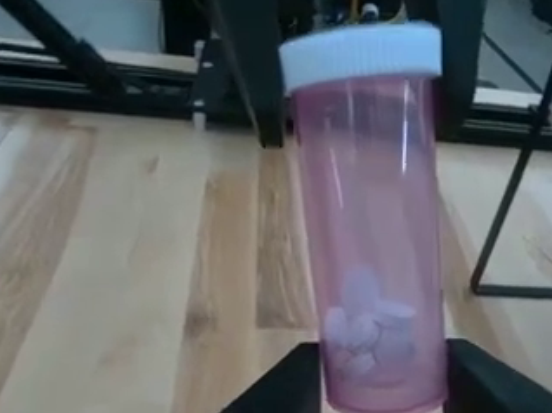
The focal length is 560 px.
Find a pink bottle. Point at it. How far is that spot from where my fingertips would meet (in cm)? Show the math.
Where the fingertips would meet: pixel (384, 365), depth ~ 10.9 cm
Pink bottle: pixel (361, 70), depth ~ 8.8 cm
Forward = object depth - fingertip depth = 8.8 - 10.9 = -2.1 cm
Right of the fingertips ~ -0.6 cm
Down from the fingertips ~ -5.0 cm
Total distance = sqrt(forward**2 + right**2 + down**2) = sqrt((-2.1)**2 + (-0.6)**2 + (-5.0)**2) = 5.5 cm
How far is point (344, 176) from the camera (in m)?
0.094
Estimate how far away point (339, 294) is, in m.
0.097
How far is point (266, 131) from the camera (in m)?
0.091
